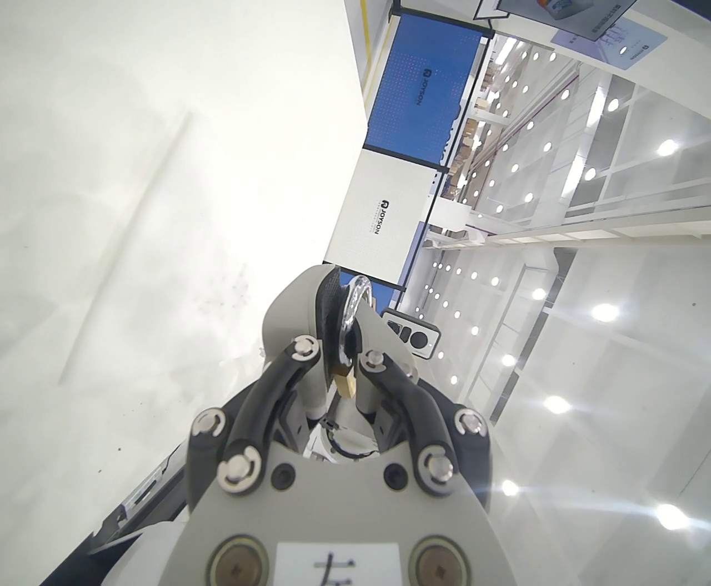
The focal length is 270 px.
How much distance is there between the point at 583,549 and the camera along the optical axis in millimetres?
2881

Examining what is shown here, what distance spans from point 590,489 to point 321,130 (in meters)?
5.004

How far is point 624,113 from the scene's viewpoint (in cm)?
349.9

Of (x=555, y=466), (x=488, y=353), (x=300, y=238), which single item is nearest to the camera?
(x=300, y=238)

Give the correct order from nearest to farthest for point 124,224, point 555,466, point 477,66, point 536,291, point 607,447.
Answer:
1. point 124,224
2. point 477,66
3. point 607,447
4. point 555,466
5. point 536,291

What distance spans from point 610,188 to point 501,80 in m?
3.124

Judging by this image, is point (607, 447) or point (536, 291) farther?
point (536, 291)

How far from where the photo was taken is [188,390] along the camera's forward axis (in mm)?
308

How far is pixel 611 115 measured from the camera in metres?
3.700

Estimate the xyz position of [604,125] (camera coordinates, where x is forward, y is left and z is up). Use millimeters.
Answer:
(3794, -4087, 2669)

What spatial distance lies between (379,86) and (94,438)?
3.730 m

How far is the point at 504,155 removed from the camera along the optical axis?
19.464 ft

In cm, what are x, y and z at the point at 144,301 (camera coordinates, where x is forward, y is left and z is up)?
(19.3, 15.0, -0.5)

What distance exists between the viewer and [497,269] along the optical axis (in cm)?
602.3

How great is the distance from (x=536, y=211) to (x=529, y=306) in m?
1.790

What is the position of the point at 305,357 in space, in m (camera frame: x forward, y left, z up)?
(0.091, 0.014, -0.022)

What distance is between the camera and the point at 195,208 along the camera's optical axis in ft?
0.685

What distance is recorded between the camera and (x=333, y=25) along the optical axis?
0.300 m

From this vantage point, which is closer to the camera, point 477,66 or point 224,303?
point 224,303

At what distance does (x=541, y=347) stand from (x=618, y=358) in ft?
4.078

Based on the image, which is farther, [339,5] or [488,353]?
[488,353]

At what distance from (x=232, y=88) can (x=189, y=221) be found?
10.8cm

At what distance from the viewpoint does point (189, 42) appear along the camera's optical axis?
0.147 metres
